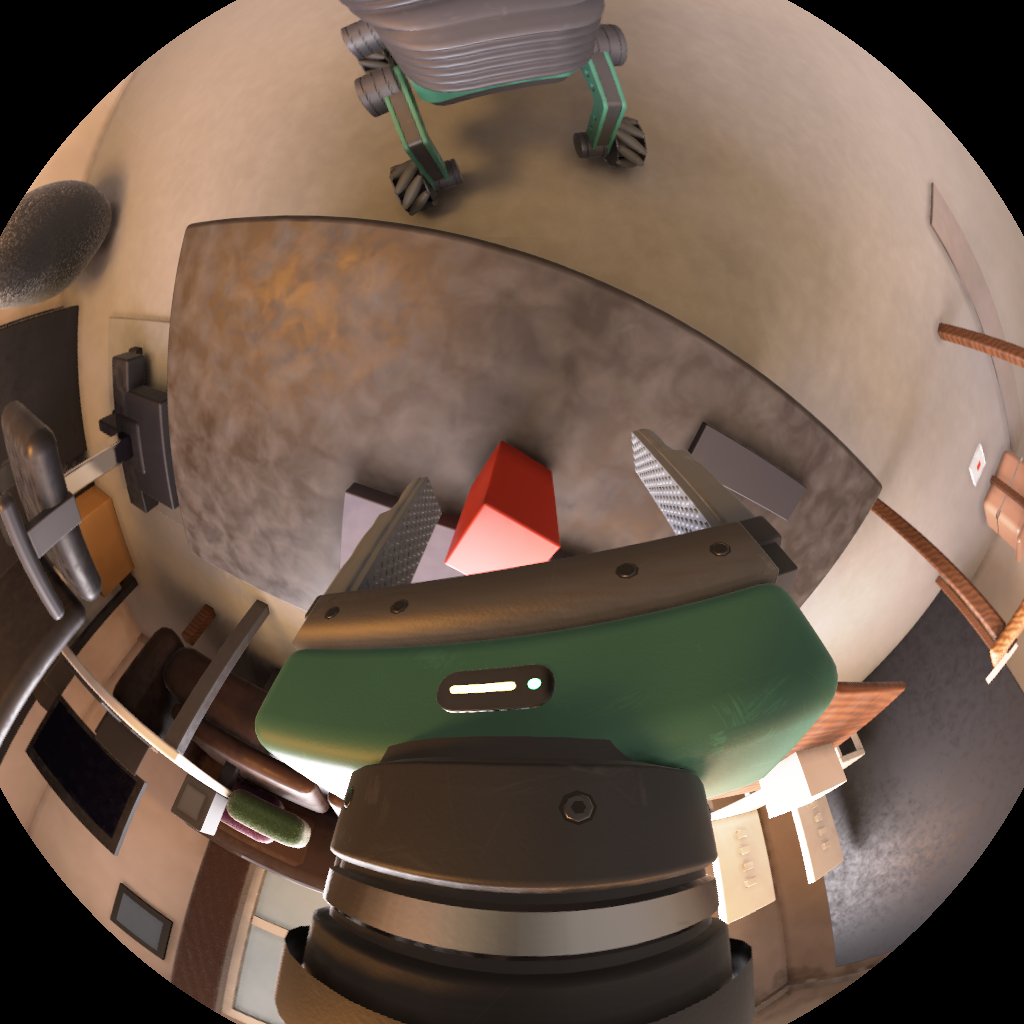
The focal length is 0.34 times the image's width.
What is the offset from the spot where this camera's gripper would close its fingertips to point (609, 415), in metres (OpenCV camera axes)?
(0.082, -0.071, 0.130)

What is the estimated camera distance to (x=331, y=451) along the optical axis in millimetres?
346

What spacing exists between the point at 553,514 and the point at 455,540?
76mm

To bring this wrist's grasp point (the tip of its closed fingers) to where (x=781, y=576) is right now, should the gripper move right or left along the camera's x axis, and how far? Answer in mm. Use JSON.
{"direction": "right", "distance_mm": 53}

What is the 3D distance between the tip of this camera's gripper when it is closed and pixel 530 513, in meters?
0.064

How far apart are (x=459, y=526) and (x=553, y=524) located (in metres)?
0.073

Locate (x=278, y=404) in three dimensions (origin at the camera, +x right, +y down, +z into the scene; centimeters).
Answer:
(-26.1, -12.0, 32.0)

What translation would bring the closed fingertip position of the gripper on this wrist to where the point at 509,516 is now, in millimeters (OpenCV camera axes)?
(-12, 23, 40)

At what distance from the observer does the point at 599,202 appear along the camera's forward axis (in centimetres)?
49.3

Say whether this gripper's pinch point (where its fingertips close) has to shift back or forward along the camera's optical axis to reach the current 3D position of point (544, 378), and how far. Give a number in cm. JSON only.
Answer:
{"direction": "forward", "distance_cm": 11.7}

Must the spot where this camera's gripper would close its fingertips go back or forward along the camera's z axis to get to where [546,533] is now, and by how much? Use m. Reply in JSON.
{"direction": "forward", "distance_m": 0.050}

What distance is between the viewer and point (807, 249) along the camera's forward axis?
45.2 centimetres

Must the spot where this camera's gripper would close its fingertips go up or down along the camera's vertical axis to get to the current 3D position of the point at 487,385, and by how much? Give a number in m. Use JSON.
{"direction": "up", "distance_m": 0.095}

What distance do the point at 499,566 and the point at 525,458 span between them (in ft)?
0.407

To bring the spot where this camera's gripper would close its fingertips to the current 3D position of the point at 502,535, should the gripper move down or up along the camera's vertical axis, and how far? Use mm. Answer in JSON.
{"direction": "down", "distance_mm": 36}

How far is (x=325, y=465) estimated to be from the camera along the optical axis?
355 millimetres

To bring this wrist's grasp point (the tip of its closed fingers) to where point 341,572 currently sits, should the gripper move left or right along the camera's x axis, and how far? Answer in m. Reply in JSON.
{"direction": "left", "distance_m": 0.073}

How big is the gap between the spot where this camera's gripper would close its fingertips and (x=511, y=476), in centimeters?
9.2

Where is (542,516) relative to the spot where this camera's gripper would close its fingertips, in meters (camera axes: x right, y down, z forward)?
(0.011, 0.024, 0.067)

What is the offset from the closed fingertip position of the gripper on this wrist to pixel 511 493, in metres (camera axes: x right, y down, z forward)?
(-0.011, 0.007, 0.067)
